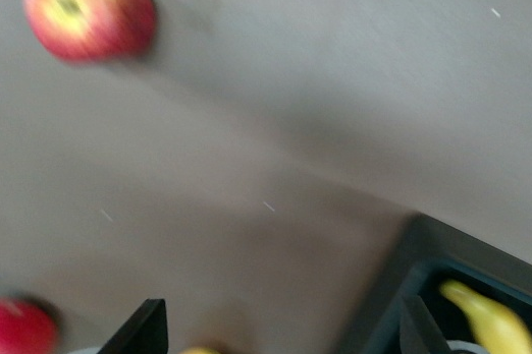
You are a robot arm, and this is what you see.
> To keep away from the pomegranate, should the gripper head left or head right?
right
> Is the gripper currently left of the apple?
no
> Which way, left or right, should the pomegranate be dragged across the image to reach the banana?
right
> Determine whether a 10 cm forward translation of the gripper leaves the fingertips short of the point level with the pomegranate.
yes
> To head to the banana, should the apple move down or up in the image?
down
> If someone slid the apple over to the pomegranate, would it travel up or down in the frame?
down
